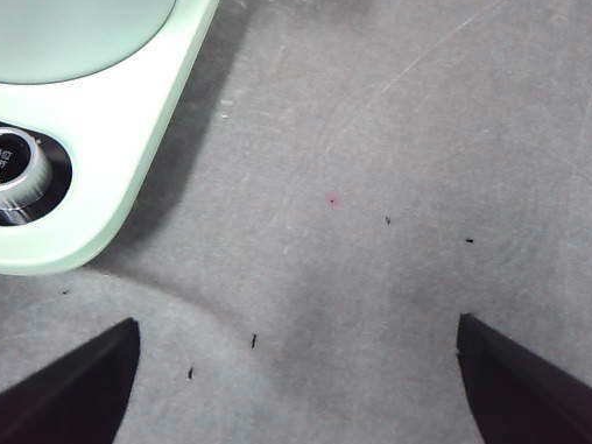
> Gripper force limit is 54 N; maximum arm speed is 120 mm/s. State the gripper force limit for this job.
The gripper force limit is 54 N.
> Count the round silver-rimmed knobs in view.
There is one round silver-rimmed knob.
> depth from camera for the spot at (19, 119)
10.3 inches
> What's the camera depth reading for the bare grey counter at pixel (441, 162)?
13.8 inches
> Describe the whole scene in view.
A pale mint-green device with rounded corners and a silver-rimmed knob sits at the upper left on a scuffed grey surface. Small dark specks and a tiny pinkish-red spot are scattered on the surface. Two dark, blurry gripper fingers show at the bottom left and bottom right.
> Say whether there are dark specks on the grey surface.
Yes, there are several small dark specks on the grey surface.
